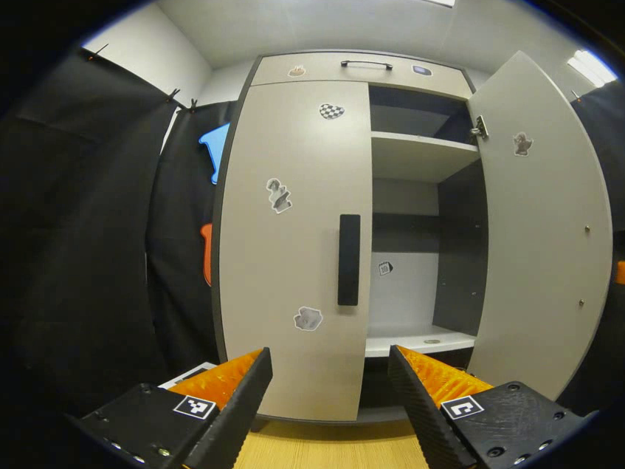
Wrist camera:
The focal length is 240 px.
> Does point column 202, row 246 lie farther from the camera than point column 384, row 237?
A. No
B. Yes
B
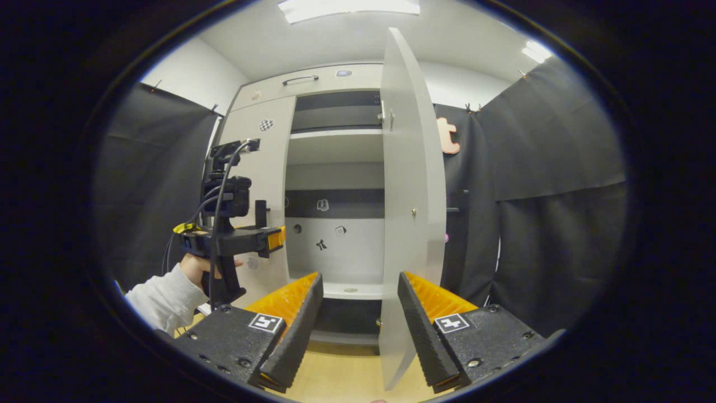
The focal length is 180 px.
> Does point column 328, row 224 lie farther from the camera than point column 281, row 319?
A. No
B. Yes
B
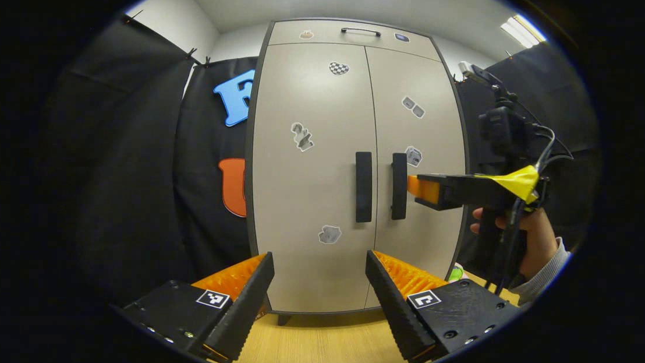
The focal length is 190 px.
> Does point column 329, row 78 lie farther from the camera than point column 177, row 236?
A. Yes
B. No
B
